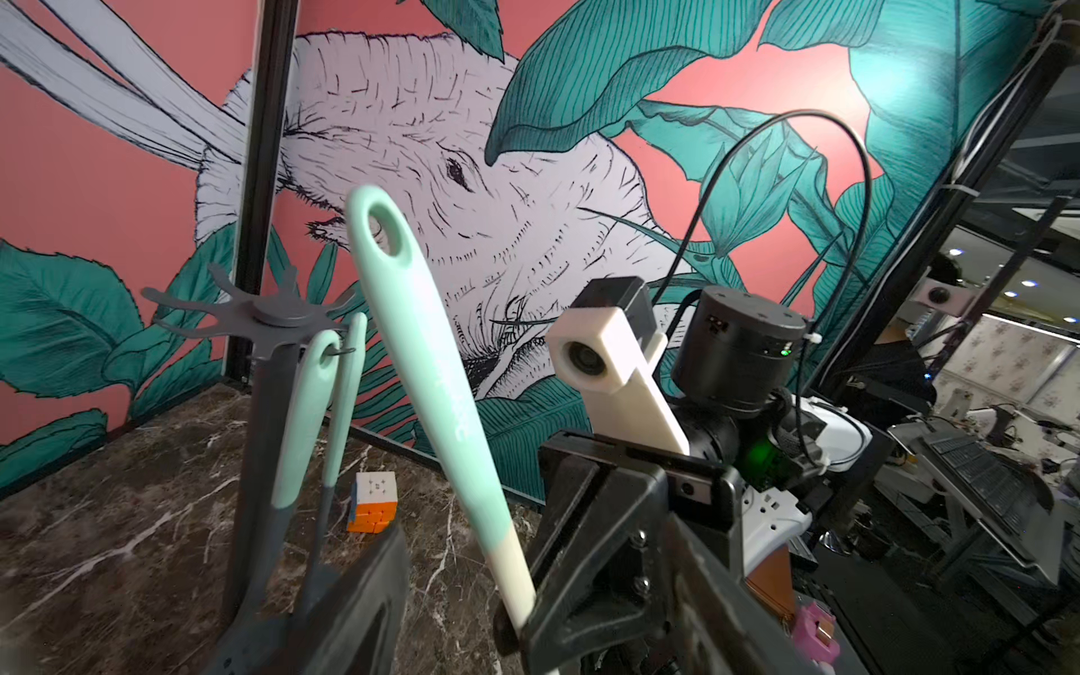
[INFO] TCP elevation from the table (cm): 42.9
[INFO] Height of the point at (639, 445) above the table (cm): 41.2
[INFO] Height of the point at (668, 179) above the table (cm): 58.2
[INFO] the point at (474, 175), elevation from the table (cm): 48.1
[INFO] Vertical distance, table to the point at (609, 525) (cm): 39.9
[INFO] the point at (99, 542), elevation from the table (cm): 0.0
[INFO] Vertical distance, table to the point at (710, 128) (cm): 66.3
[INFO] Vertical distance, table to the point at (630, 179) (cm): 56.2
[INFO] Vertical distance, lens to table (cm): 50.4
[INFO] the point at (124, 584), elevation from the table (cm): 0.0
